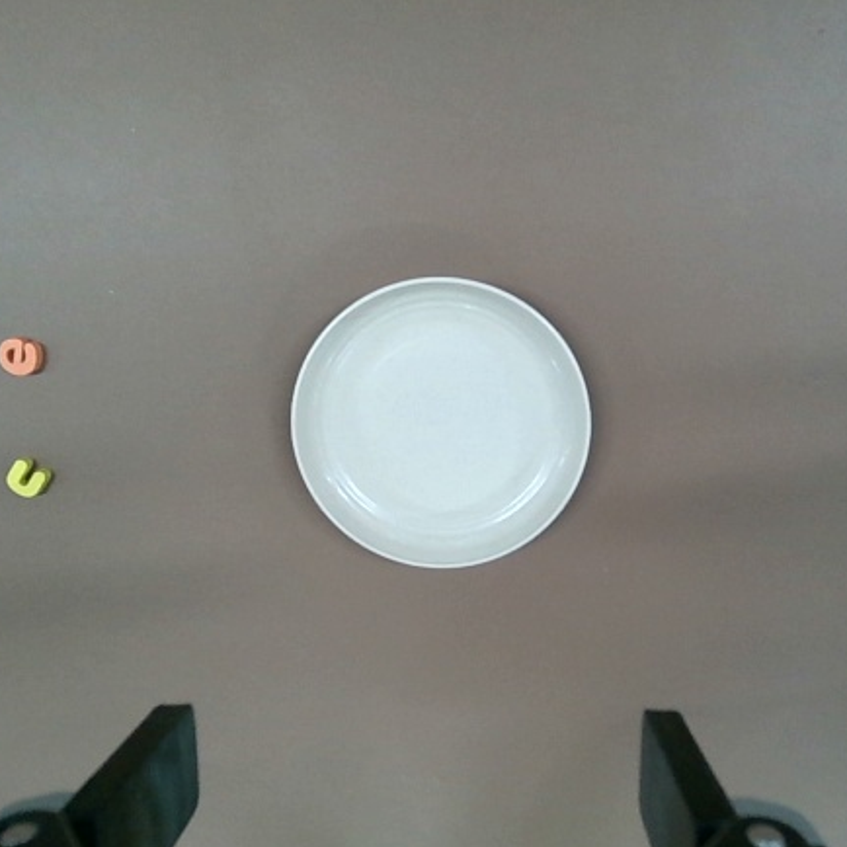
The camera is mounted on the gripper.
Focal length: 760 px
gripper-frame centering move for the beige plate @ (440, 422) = 1.0cm to the left / 3.8cm up
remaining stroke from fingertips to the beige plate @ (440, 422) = 36.4cm
